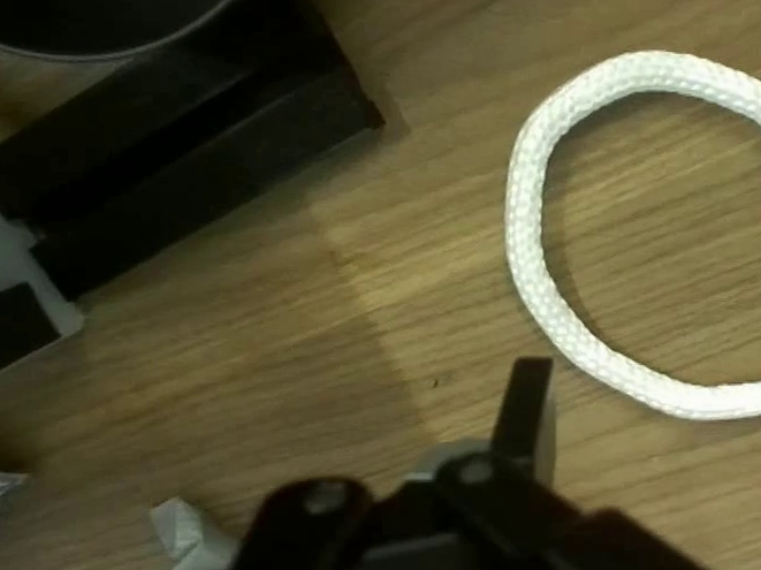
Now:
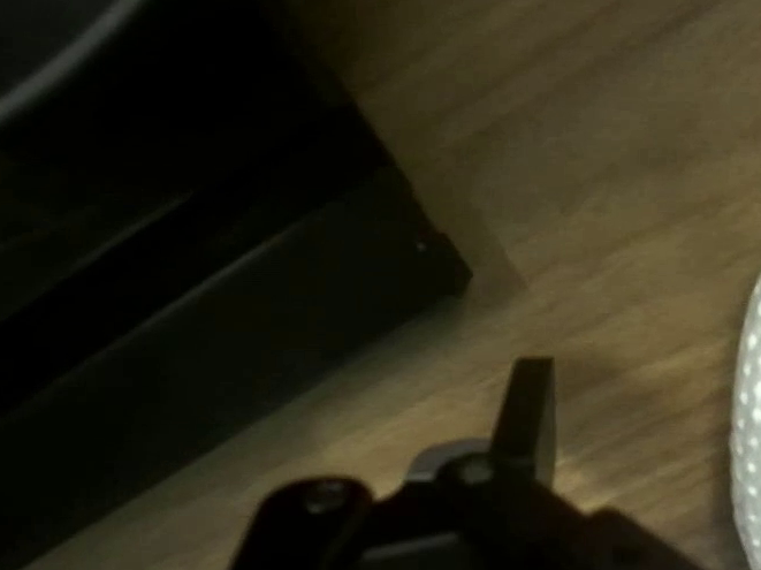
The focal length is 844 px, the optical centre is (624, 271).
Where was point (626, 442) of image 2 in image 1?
[461, 218]
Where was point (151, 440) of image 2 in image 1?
[229, 189]
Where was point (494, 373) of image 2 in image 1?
[396, 175]
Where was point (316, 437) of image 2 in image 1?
[306, 199]
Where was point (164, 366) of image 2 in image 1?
[237, 152]
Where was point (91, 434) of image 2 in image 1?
[202, 183]
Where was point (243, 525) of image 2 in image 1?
[271, 244]
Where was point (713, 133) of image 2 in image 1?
[503, 60]
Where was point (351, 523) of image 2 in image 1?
on the gripper
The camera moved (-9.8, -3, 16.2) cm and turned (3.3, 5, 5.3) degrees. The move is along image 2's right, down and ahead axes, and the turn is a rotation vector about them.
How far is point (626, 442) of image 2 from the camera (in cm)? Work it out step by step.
Same point in image 1: (461, 218)
Lens distortion: small
Without the rotation = (461, 218) rotated by (-3.3, -5, -5.3) degrees = (381, 285)
Shift in x = 381 - 626 = -245 px
Pixels from centre = 381 - 624 = -243 px
Depth = (focal length * move right - pixels from centre * move ahead) / shift = (844 * (-9.8) - (-243) * 16.2) / (-245) = (-8271.2 - (-3936.6)) / (-245) = -4334.6 / (-245) = 17.7 cm
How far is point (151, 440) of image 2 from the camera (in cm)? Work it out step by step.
Same point in image 1: (229, 189)
Lens distortion: small
Without the rotation = (229, 189) rotated by (-3.3, -5, -5.3) degrees = (132, 277)
Shift in y = 277 - 440 = -163 px
Pixels from centre = 277 - 271 = 6 px
Depth = (focal length * move down - pixels from centre * move ahead) / shift = (844 * (-3) - 6 * 16.2) / (-163) = (-2532 - 97.2) / (-163) = -2629.2 / (-163) = 16.1 cm
